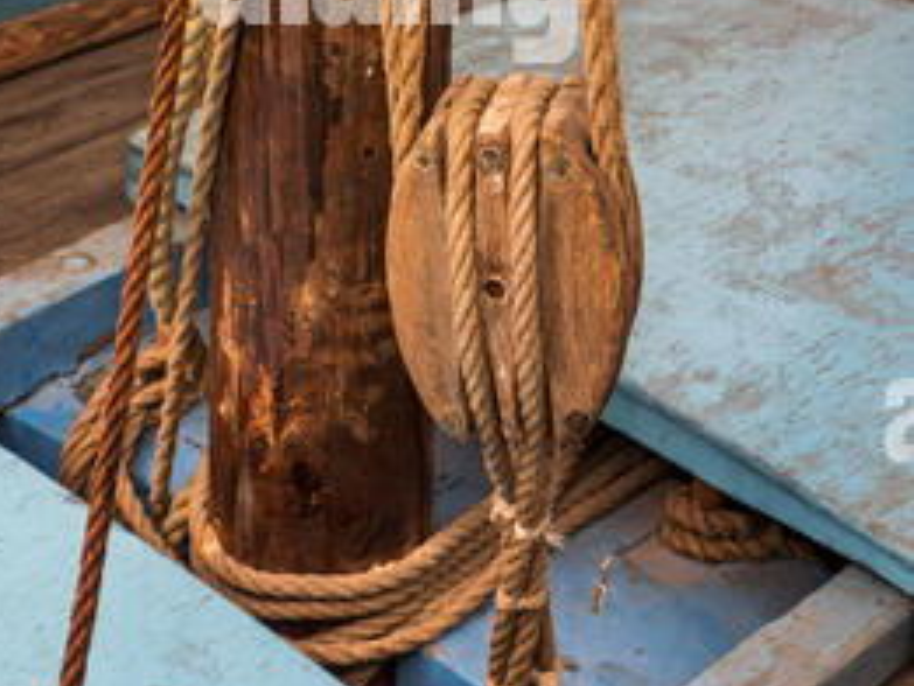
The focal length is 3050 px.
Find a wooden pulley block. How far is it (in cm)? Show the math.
Location: (565, 264)
Opposite edges: (502, 82), (513, 428)
Span in the image = sqrt((513 - 502)^2 + (428 - 82)^2) = 346 px
True span ≈ 18.1 cm
Depth = focal length * true span / span in the image = 3050 * 18.1 / 346 = 159.6 cm
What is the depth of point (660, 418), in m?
2.01
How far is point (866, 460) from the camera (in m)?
1.93
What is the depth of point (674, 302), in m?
2.13
